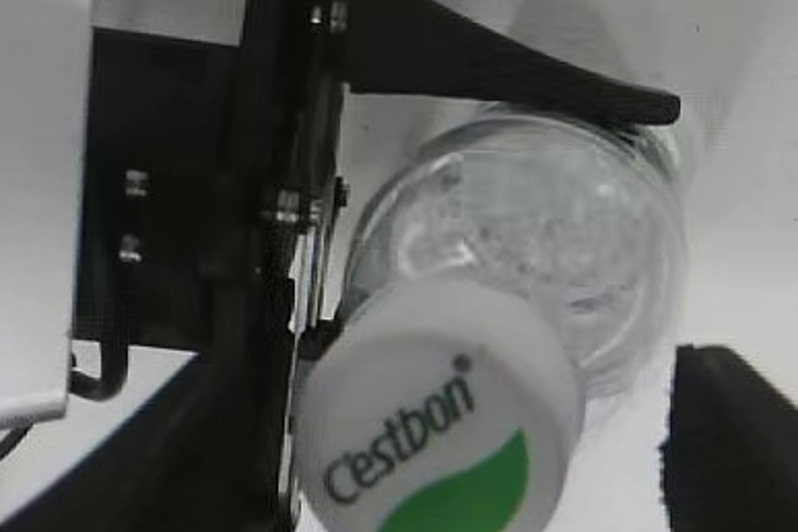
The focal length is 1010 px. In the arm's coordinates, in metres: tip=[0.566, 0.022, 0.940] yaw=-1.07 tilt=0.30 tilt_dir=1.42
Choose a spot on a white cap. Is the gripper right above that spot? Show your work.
White cap: pixel (438, 415)
Where the gripper would land: (459, 425)
Offset right in the picture ~ -0.001 m
Offset up in the picture ~ 0.005 m
Picture right, in the arm's axes = (cos(yaw), sin(yaw)) = (cos(-1.07), sin(-1.07)) = (0.480, -0.877)
Picture up, in the arm's axes = (-sin(yaw), cos(yaw)) = (0.877, 0.480)
Move = offset right * picture right + offset up * picture up = -0.001 * (0.480, -0.877) + 0.005 * (0.877, 0.480) = (0.004, 0.003) m
Target = tip + move = (0.566, 0.022) + (0.004, 0.003) = (0.570, 0.025) m
Length of the move = sqrt(0.004**2 + 0.003**2) = 0.005 m
Lined up (within 0.02 m)? 0.005 < 0.02, so yes
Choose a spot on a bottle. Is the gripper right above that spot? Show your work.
Bottle: pixel (516, 262)
Where the gripper would land: (459, 425)
Offset right in the picture ~ -0.002 m
Offset up in the picture ~ 0.005 m
Picture right, in the arm's axes = (cos(yaw), sin(yaw)) = (cos(-1.07), sin(-1.07)) = (0.480, -0.877)
Picture up, in the arm's axes = (-sin(yaw), cos(yaw)) = (0.877, 0.480)
Move = offset right * picture right + offset up * picture up = -0.002 * (0.480, -0.877) + 0.005 * (0.877, 0.480) = (0.003, 0.004) m
Target = tip + move = (0.566, 0.022) + (0.003, 0.004) = (0.569, 0.026) m
Length of the move = sqrt(0.003**2 + 0.004**2) = 0.005 m
Lined up (within 0.02 m)? 0.005 < 0.02, so yes
